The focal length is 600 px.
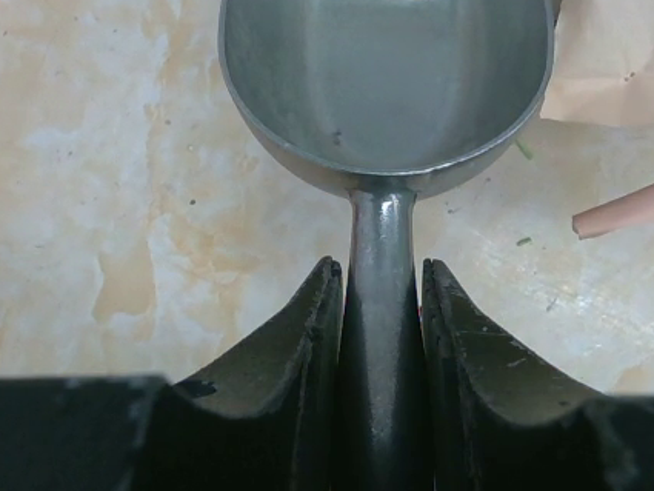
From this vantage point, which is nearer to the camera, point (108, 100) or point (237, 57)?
point (237, 57)

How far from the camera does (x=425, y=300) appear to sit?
0.13 m

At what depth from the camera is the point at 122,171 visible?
281mm

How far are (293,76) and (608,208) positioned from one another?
0.09m

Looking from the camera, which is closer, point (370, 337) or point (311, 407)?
point (311, 407)

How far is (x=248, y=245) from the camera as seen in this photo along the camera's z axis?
0.895 feet

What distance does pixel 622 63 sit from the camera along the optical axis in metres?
0.16

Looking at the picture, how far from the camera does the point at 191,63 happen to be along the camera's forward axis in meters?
0.27

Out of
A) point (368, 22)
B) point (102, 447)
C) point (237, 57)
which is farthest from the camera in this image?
point (368, 22)

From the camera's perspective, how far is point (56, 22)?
28.2 centimetres

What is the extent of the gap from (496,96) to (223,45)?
7.0 centimetres

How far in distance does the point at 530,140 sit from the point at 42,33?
0.749ft

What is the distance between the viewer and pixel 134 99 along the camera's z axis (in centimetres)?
27.8

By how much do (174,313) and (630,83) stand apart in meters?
0.21

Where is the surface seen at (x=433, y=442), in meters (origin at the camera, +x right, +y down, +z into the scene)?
(0.020, 0.037, 0.115)

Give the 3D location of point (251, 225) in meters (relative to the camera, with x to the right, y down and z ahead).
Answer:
(-0.033, -0.009, 0.272)

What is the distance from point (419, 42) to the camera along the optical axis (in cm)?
17.0

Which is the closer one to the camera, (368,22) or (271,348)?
(271,348)

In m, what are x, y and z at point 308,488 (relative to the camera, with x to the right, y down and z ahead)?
(-0.002, 0.034, 0.087)

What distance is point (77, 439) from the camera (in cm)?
3.4

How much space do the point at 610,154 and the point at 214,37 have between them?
18.2 cm

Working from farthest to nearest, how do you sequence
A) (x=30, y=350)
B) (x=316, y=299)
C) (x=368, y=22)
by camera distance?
(x=30, y=350)
(x=368, y=22)
(x=316, y=299)

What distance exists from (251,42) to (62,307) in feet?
0.61
